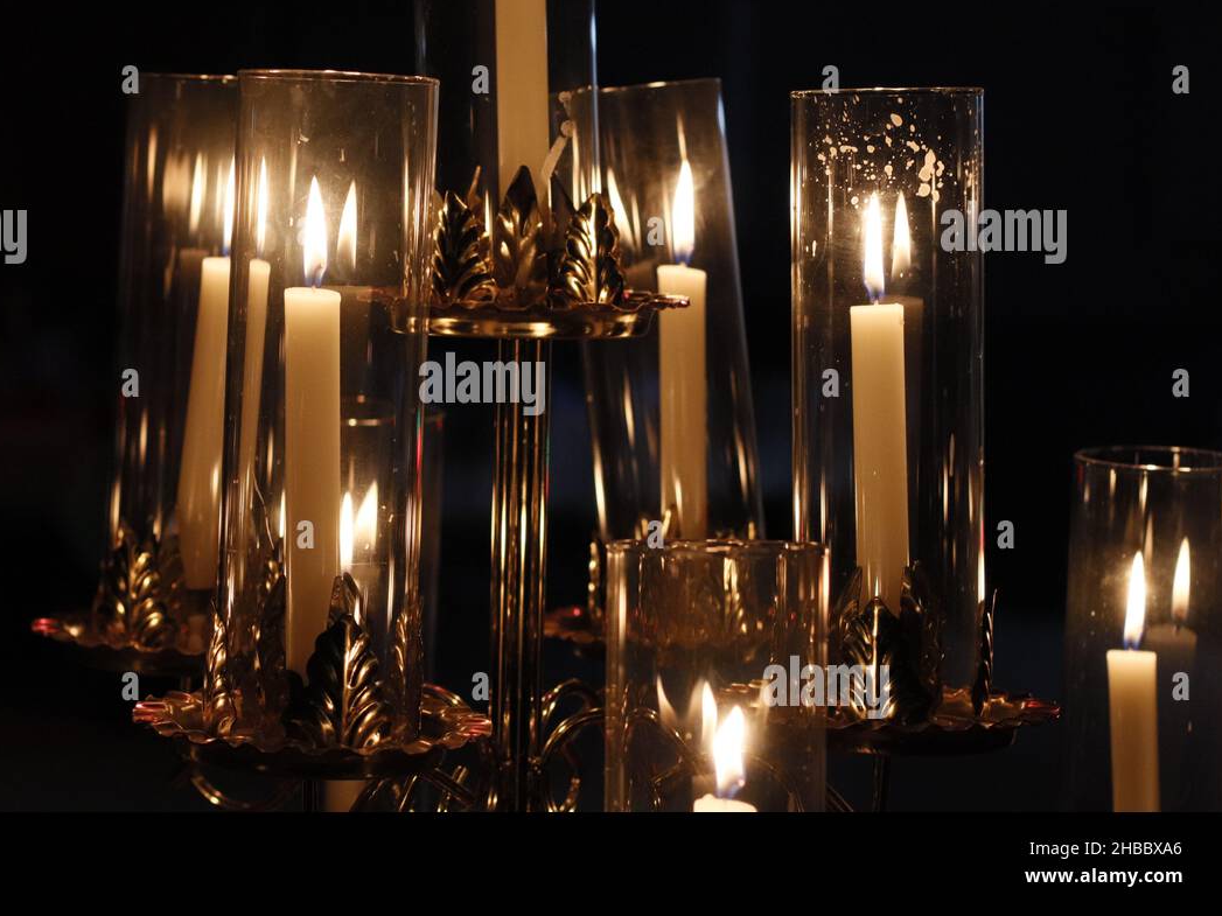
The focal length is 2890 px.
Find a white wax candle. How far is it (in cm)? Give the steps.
Location: (878, 429)
Opposite edges: (875, 196), (893, 612)
Span in the image = √((893 - 875)² + (612 - 196)²) = 416 px
True span ≈ 17.1 cm
Distance from the camera = focal length × true span / span in the image = 2890 × 17.1 / 416 = 118.8 cm
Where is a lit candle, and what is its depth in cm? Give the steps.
Location: (309, 439)
Opposite edges: (300, 671), (314, 179)
Span in the image = √((314 - 300)² + (671 - 179)²) = 492 px
True span ≈ 18.7 cm
Distance from the camera = focal length × true span / span in the image = 2890 × 18.7 / 492 = 109.8 cm
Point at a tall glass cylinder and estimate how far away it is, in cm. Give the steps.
Location: (326, 413)
Opposite edges: (313, 745), (335, 76)
Span in the image = √((335 - 313)² + (745 - 76)²) = 669 px
True span ≈ 25.7 cm
Distance from the camera = focal length × true span / span in the image = 2890 × 25.7 / 669 = 111.0 cm
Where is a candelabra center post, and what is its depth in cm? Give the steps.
Location: (518, 577)
Opposite edges: (514, 809), (523, 340)
Span in the image = √((523 - 514)² + (809 - 340)²) = 469 px
True span ≈ 20.2 cm
Distance from the camera = focal length × true span / span in the image = 2890 × 20.2 / 469 = 124.5 cm
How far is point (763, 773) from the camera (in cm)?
110.7
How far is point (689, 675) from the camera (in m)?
1.11
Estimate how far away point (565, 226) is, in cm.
117.1
